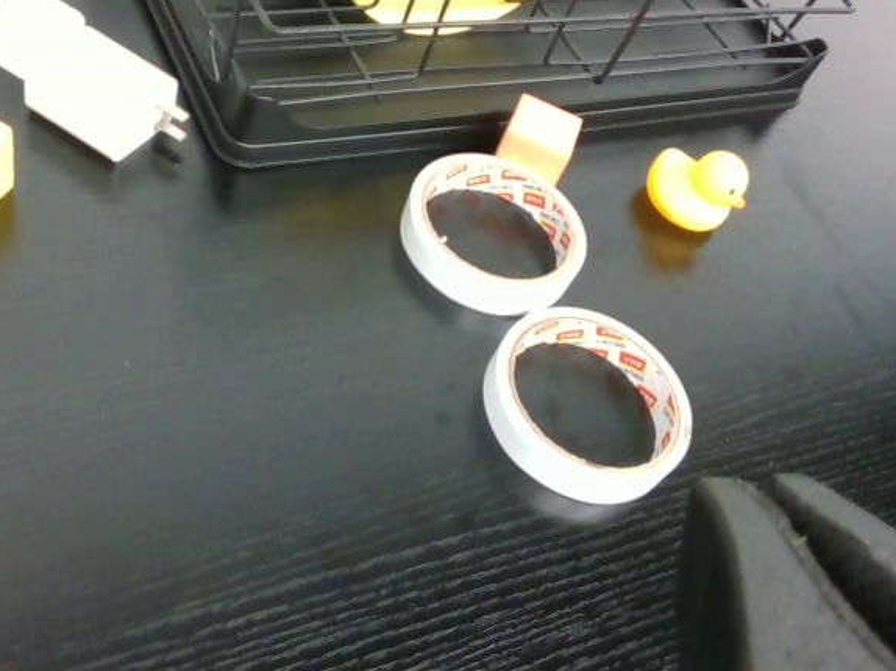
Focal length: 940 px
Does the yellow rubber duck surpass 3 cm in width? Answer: yep
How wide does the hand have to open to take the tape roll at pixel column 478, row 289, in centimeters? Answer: 9.3 cm
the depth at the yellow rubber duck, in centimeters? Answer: 52.9 cm
